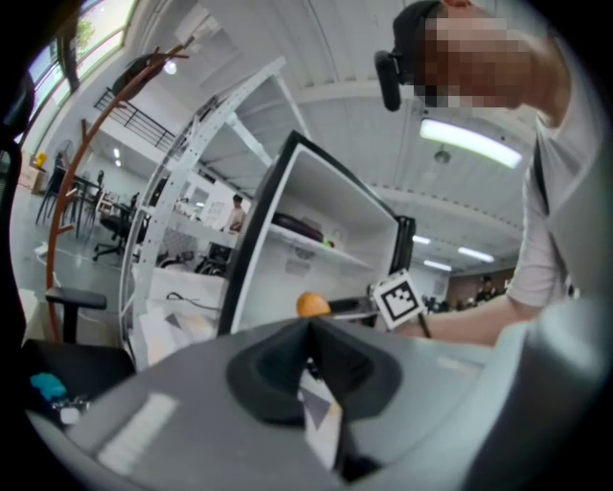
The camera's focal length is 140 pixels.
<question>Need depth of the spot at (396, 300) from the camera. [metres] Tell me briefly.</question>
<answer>That's 0.197 meters.</answer>
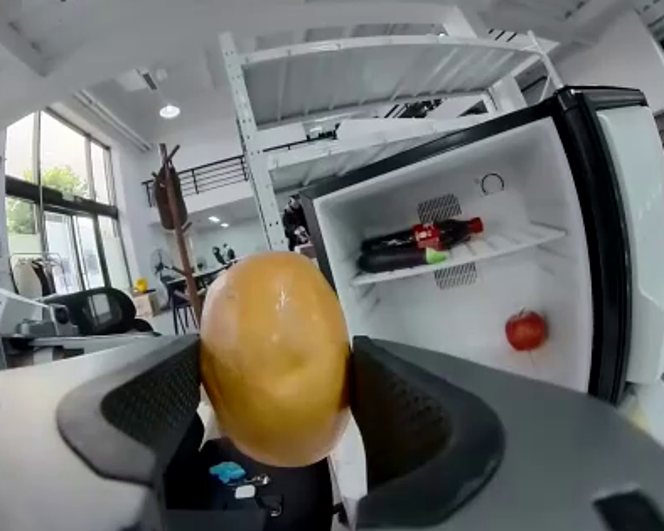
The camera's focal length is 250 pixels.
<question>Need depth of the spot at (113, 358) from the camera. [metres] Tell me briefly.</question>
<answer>That's 0.059 meters.</answer>
